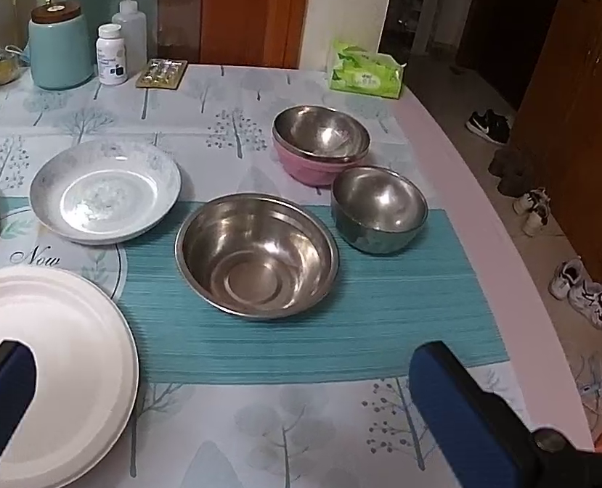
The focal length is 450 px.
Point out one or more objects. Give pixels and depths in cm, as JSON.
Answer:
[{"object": "table", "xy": [294, 476], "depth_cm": 31.8}]

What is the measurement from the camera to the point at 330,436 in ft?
1.138

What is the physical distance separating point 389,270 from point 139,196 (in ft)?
0.977

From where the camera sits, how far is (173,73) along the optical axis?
0.713 metres

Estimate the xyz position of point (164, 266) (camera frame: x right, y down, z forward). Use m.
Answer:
(-0.138, 0.024, 0.436)

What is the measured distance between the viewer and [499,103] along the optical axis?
8.947ft

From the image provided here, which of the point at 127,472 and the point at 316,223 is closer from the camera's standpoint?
the point at 127,472

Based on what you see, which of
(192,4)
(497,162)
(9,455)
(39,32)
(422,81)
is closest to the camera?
(9,455)

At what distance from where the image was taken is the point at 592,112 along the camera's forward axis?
1589 mm

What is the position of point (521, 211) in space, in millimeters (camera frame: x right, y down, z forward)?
(1013, -130, 1850)

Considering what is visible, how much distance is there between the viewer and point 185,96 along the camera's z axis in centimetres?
66.9

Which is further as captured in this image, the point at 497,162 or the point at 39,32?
the point at 497,162

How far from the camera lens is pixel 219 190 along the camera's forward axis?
20.80 inches

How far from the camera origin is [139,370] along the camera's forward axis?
35.3 centimetres

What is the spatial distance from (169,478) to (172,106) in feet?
1.764

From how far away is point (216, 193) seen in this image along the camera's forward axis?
1.714ft

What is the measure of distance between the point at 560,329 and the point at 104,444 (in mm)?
1643

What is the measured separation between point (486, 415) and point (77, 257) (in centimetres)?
43.2
